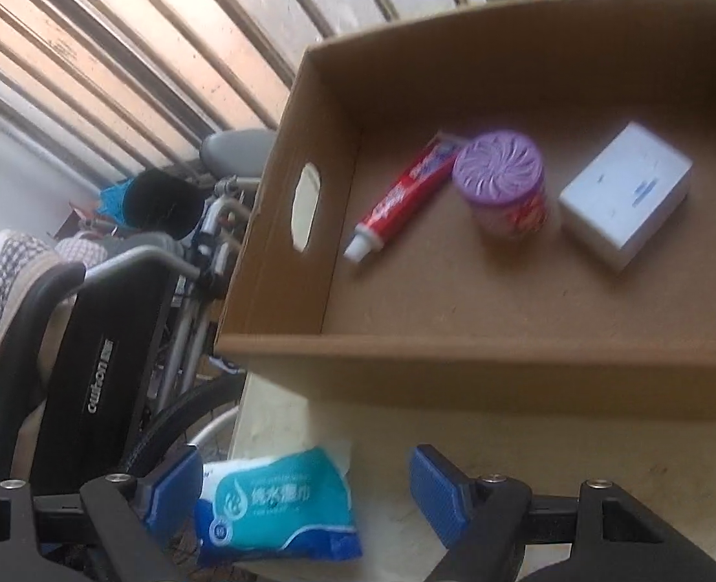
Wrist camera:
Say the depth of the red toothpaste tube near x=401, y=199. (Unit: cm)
I'd estimate 39.3 centimetres.

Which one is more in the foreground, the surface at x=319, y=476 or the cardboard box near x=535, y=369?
It looks like the cardboard box near x=535, y=369 is nearer.

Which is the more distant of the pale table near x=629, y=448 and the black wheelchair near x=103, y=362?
Farther: the black wheelchair

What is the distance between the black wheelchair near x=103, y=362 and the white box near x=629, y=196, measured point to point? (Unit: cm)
That's roughly 56.0 centimetres.

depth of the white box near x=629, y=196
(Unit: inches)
Estimated at 11.3 inches.

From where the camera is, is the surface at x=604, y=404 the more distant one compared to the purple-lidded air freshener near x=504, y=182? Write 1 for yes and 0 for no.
0

